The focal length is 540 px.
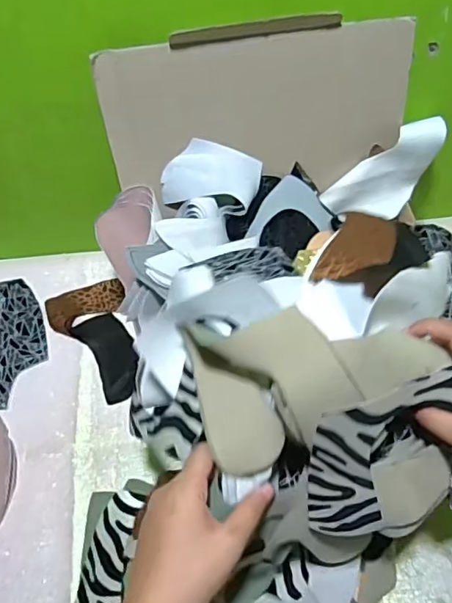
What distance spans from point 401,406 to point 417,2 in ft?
1.26

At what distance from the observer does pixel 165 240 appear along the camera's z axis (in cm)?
54.4

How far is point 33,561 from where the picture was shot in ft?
1.79

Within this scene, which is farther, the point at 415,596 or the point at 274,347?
the point at 415,596

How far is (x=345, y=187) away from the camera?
606 mm

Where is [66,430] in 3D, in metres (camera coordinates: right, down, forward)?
(-0.175, 0.141, 0.617)

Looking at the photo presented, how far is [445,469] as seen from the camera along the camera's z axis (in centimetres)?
38.1

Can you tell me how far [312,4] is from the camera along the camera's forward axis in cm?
48.2

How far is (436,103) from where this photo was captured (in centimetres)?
57.7

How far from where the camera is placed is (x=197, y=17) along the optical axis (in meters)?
0.48

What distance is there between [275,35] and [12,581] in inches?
22.64

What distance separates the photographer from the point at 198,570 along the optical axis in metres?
0.33

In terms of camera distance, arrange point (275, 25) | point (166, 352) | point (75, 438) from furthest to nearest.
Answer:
1. point (75, 438)
2. point (275, 25)
3. point (166, 352)

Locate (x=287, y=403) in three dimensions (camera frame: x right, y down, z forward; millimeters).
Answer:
(40, 64, 345)

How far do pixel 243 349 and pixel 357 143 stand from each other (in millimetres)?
343

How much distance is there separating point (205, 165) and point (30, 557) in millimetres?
427

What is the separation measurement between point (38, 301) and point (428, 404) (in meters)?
0.51

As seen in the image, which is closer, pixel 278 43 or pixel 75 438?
pixel 278 43

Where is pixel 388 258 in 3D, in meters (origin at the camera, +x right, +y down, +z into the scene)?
(0.118, -0.031, 0.377)

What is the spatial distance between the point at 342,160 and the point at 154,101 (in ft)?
0.71

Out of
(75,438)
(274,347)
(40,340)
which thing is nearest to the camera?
(274,347)

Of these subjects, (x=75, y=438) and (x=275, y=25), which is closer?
(x=275, y=25)

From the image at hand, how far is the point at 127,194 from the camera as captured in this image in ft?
1.92
